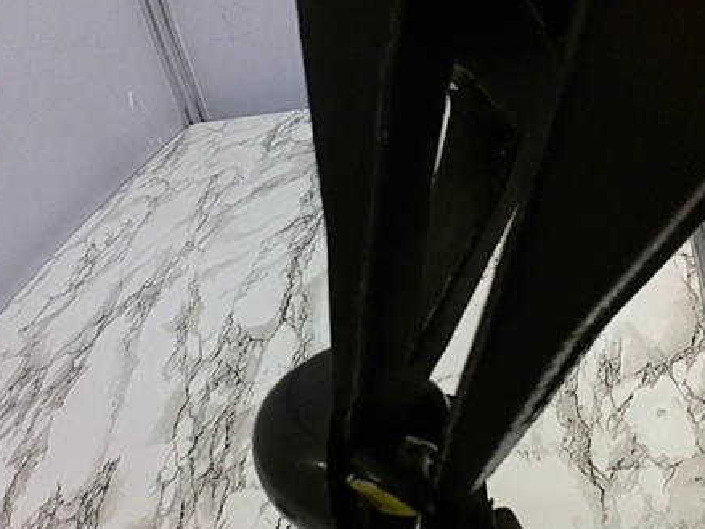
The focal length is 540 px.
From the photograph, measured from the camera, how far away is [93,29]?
0.693 m

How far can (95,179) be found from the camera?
28.73 inches

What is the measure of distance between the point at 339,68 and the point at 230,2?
81.6cm

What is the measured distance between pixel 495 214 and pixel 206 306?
0.402 m

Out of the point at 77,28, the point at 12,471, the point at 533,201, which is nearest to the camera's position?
the point at 533,201

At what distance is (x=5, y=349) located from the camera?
499mm

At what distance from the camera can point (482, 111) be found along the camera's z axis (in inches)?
3.70

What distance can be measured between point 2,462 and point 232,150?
484mm

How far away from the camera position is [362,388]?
7.5 cm

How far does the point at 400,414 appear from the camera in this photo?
0.087 metres

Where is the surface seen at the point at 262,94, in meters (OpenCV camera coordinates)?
(-0.150, -0.274, 0.849)

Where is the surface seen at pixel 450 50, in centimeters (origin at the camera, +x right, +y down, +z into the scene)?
(1.2, -2.6, 6.2)

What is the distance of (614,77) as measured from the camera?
1.60 inches

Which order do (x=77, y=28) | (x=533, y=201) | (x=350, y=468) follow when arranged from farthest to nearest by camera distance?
(x=77, y=28) > (x=350, y=468) > (x=533, y=201)

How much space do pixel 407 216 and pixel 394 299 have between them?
0.040 ft

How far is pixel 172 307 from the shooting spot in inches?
18.62

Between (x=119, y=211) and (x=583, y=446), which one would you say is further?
(x=119, y=211)

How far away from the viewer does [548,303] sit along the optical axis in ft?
0.174

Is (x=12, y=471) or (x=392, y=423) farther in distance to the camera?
(x=12, y=471)

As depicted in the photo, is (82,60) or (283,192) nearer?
(283,192)

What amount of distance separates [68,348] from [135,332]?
8.2 centimetres

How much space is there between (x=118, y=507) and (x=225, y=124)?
2.040ft

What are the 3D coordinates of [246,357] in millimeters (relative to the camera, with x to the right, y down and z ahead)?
(-80, 69, 398)
